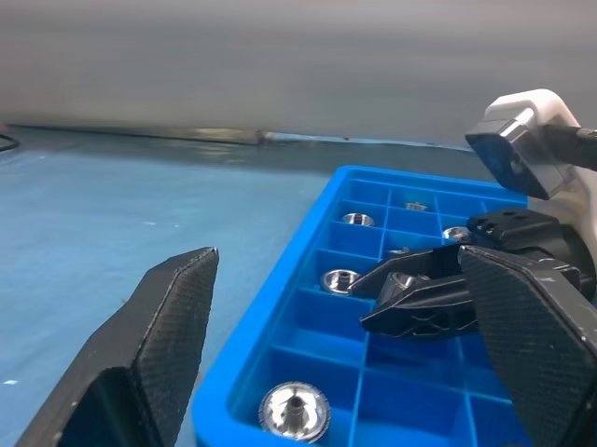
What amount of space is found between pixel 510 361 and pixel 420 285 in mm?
90

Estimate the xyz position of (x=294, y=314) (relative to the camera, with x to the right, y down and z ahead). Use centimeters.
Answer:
(-0.3, 5.6, 23.7)

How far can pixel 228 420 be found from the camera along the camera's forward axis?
131 mm

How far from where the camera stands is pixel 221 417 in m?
0.132

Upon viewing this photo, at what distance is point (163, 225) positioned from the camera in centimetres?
39.6

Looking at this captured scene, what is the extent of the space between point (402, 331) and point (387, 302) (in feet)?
0.048

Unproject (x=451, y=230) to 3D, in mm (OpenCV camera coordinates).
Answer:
(149, 2, 356)

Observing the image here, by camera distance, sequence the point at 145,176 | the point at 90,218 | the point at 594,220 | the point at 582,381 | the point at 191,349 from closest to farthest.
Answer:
the point at 582,381
the point at 191,349
the point at 594,220
the point at 90,218
the point at 145,176

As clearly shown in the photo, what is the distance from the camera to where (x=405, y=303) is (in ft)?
0.545

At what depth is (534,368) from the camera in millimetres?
73

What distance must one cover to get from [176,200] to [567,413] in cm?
45.1

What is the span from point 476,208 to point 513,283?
354 mm

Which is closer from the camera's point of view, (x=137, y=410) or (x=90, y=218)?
(x=137, y=410)

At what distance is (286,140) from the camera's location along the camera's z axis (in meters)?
0.737

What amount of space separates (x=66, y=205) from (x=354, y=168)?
1.150 feet

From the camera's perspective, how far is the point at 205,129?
72.1 centimetres

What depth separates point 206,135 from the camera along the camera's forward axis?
0.723 m

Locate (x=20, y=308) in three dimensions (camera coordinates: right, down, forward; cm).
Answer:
(-20.4, 5.9, 26.5)

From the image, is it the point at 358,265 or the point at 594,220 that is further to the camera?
the point at 358,265

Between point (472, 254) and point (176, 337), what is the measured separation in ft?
0.255

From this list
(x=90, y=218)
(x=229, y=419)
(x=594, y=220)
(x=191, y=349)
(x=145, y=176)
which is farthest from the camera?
(x=145, y=176)

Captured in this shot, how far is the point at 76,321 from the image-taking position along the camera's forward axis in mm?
255

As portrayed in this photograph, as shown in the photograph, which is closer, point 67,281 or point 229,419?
point 229,419
